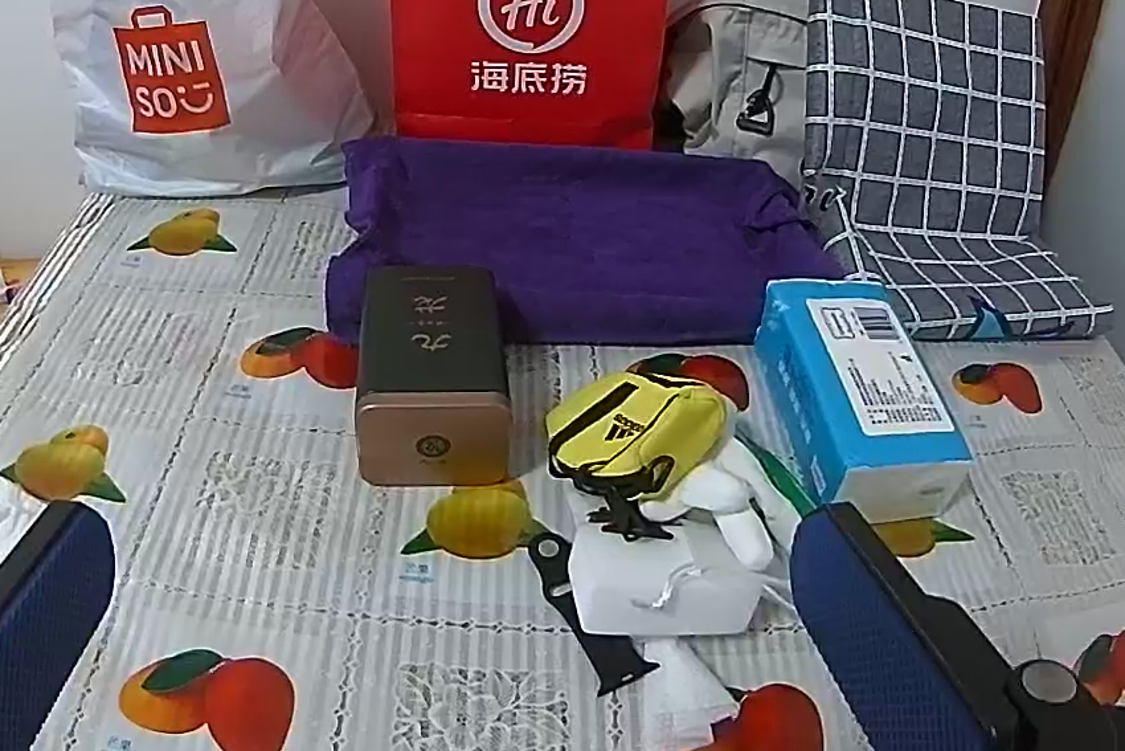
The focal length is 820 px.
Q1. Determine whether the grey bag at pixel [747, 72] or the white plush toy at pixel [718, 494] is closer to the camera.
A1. white plush toy

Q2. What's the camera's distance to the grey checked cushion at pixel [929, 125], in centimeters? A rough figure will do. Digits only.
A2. 61

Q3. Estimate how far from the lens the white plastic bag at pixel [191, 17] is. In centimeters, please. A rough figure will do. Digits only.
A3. 55

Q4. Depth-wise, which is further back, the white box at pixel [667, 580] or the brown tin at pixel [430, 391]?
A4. brown tin

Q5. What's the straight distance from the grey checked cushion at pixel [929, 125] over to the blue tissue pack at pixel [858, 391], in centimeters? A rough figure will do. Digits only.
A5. 33

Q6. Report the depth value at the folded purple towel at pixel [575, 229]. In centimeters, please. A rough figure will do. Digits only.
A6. 64

